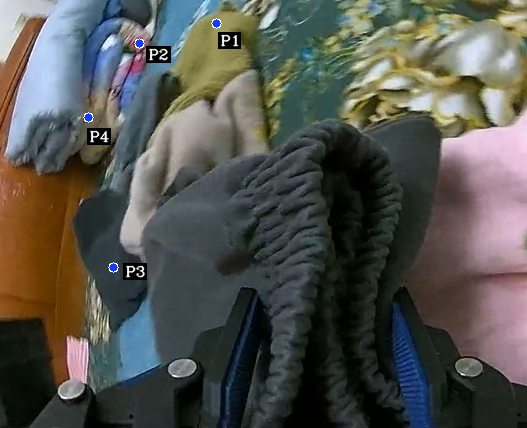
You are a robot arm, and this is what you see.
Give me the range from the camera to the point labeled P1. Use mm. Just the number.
607

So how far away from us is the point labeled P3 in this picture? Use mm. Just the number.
811

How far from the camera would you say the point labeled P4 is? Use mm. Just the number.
1167

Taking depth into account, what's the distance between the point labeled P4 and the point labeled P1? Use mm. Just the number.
766

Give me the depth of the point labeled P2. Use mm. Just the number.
1348

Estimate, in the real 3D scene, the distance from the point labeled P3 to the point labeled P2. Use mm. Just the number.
976

